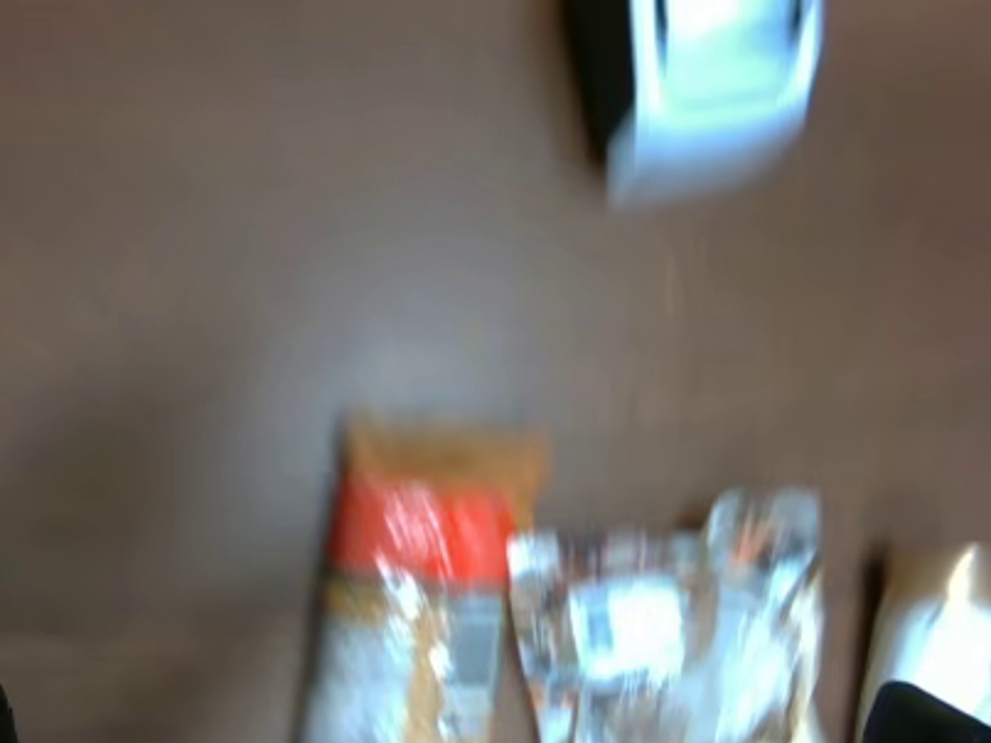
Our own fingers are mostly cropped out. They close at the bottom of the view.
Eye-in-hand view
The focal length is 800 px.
Determine whether the packet at (665, 618) is within 0.6 m of the end-effector fingertips. (Y/N)
Answer: Y
